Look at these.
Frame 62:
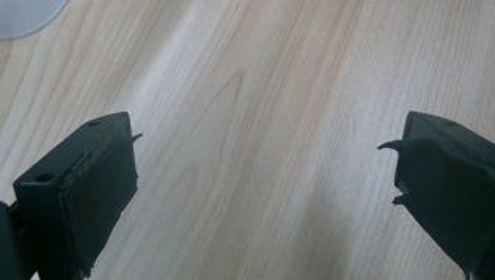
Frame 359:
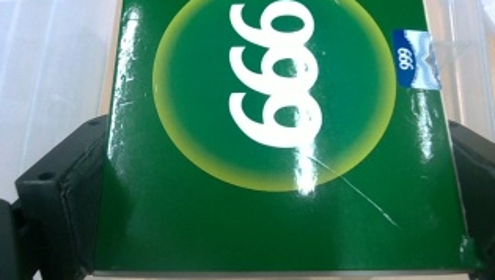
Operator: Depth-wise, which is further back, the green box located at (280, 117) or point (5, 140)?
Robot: point (5, 140)
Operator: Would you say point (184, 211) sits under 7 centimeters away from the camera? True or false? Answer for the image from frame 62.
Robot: false
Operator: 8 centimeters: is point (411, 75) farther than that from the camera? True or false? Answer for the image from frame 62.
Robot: true
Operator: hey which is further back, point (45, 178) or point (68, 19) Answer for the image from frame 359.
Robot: point (68, 19)
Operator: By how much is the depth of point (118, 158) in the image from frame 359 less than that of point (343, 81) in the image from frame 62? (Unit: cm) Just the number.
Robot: 7.8
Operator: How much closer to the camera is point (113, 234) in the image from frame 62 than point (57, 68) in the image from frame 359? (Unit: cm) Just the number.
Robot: 11.1
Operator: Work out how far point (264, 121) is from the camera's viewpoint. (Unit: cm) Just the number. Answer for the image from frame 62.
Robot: 15.2
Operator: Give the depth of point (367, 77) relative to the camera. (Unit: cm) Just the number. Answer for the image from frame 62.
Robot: 15.8
